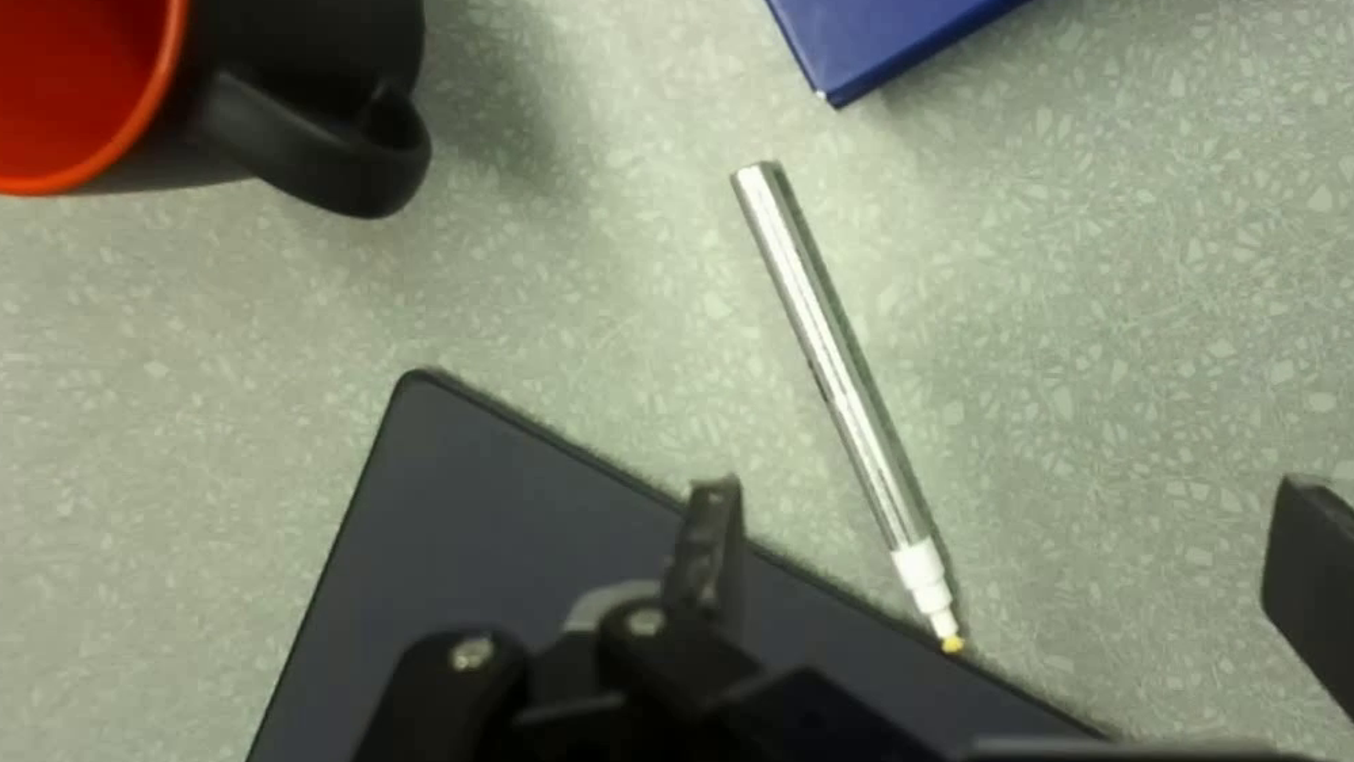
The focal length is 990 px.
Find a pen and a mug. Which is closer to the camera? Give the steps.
Pen: at (759, 183), depth: about 24.1 cm
Mug: at (182, 41), depth: about 17.4 cm
Depths: 17.4 < 24.1
Closer: mug
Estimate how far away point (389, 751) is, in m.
0.094
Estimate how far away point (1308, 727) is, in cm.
23.3
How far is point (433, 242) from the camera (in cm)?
26.8
